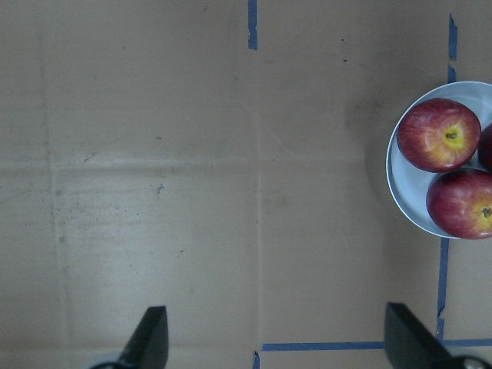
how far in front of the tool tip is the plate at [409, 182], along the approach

About 27.0 cm

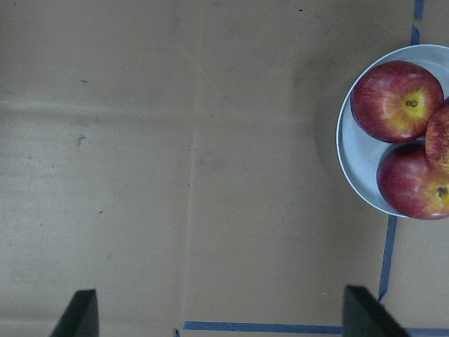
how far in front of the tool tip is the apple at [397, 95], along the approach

About 21.5 cm

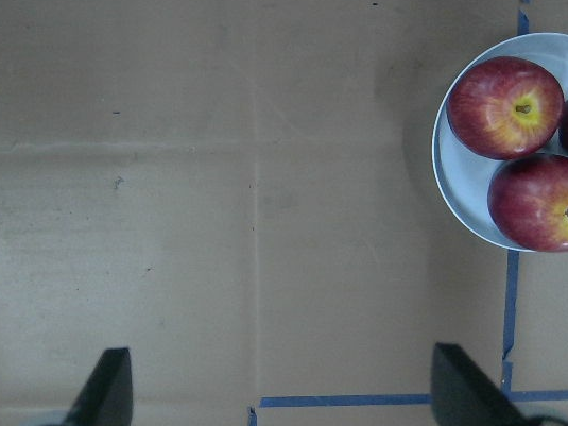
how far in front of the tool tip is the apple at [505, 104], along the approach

About 20.8 cm

